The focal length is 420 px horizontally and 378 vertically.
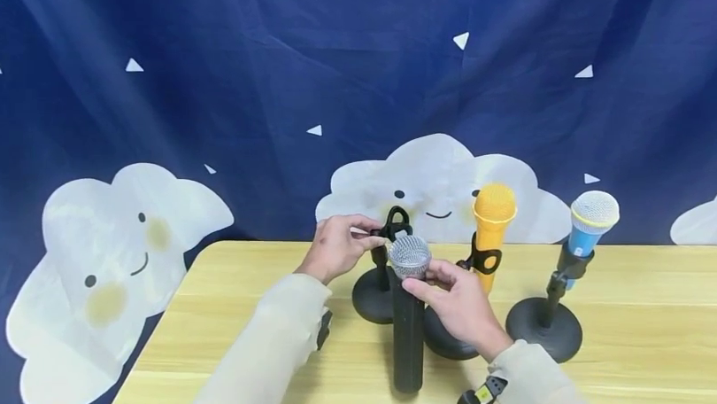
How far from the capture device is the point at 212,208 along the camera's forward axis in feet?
2.885

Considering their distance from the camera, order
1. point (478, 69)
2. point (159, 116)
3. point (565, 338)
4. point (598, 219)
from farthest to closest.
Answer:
point (159, 116) → point (565, 338) → point (478, 69) → point (598, 219)

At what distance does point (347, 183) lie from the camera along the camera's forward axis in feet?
2.342

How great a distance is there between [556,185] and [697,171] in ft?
0.683

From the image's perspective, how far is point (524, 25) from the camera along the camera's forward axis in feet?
1.494

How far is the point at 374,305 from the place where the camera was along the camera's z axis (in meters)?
0.691

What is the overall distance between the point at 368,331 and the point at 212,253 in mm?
349

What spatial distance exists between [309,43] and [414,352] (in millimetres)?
456

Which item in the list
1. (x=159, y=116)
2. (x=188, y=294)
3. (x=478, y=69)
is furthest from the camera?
(x=188, y=294)

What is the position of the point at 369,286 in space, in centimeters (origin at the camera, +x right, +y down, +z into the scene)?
(2.1, 15.6, 71.1)

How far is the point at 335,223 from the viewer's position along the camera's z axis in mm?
545

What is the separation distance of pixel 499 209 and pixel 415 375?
26.8 centimetres

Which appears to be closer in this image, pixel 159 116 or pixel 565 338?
pixel 565 338

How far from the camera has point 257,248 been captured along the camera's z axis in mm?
842

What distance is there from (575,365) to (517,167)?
1.087ft

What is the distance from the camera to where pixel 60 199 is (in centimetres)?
58.2

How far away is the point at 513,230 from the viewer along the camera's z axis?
74.8 cm

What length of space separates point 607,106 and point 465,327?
38.4 cm

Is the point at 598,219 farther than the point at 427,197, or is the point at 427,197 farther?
the point at 427,197

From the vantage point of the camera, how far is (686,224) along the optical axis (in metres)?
0.661

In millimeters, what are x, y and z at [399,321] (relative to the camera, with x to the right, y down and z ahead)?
(53, 164, 522)

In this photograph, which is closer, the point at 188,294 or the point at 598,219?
the point at 598,219

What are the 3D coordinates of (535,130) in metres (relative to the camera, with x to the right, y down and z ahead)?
(0.260, -0.116, 0.579)
